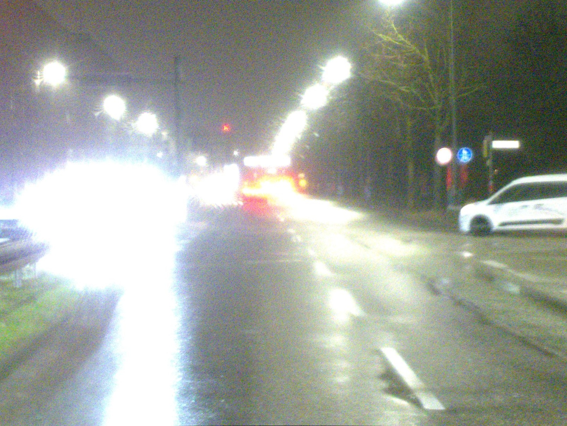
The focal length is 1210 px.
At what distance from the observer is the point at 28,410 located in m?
8.37

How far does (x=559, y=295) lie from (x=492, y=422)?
30.9 ft

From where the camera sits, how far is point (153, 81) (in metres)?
45.6

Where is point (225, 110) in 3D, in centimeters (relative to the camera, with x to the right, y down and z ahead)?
(-201, -352, 4214)

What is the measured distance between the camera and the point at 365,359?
1094 cm

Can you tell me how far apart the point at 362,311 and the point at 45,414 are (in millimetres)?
7090

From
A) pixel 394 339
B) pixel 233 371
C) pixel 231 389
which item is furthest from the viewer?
pixel 394 339

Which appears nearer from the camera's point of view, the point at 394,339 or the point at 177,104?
the point at 394,339

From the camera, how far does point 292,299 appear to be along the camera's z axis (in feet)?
54.2

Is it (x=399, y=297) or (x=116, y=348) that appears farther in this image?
(x=399, y=297)

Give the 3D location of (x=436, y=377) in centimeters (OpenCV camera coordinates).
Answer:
(126, 134, 1000)

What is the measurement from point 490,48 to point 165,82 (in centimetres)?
2179

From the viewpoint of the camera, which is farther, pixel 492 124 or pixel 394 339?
pixel 492 124

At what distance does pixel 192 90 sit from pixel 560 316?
31993 millimetres

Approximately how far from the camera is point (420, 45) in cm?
5733

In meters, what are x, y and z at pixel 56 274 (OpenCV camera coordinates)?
(-3.22, 0.87, 17.23)

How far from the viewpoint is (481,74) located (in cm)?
5556

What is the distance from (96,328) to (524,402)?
5.64 m

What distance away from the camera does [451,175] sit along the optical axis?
2083 inches

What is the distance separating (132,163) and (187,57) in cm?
530

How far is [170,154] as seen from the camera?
42.1 metres

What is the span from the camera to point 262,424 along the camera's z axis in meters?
7.99

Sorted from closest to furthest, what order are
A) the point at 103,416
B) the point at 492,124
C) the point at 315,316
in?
the point at 103,416 < the point at 315,316 < the point at 492,124
